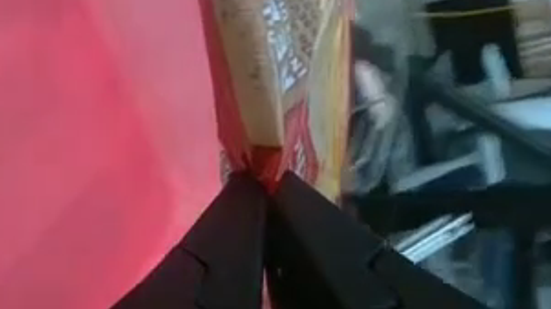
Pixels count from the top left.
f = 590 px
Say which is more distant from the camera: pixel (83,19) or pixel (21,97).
Pixel (83,19).
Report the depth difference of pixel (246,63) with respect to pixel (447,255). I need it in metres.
-0.562 m.
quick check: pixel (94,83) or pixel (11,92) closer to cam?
Pixel (11,92).
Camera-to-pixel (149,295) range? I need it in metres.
0.063 m.
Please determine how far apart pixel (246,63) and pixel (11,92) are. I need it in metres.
0.194 m.
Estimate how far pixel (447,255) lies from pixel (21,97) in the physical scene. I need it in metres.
0.513 m.
